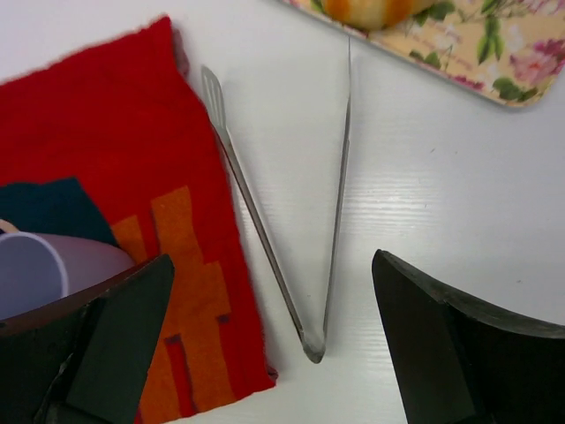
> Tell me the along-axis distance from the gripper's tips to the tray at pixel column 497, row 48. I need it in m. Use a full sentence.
The approach depth from the fingertips to the tray is about 0.213 meters.
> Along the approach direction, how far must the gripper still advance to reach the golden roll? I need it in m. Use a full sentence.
In the gripper's forward direction, the gap from the tips to the golden roll measures 0.229 meters.
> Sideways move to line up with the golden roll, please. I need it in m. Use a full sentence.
The lateral move that lines the hand up with the golden roll is 0.075 meters to the right.
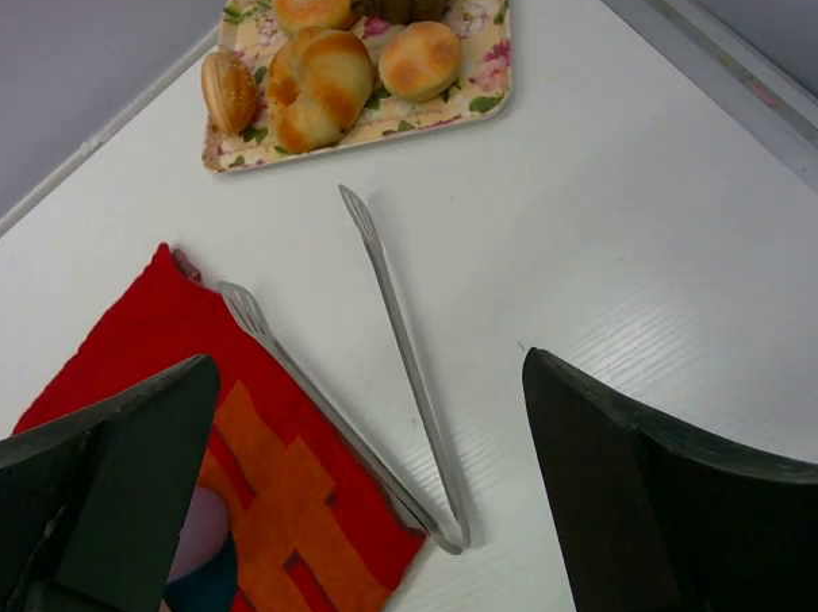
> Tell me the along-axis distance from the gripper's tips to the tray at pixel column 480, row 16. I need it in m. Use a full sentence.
The approach depth from the fingertips to the tray is about 0.371 meters.
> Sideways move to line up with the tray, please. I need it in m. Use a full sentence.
The lateral move that lines the hand up with the tray is 0.082 meters to the right.
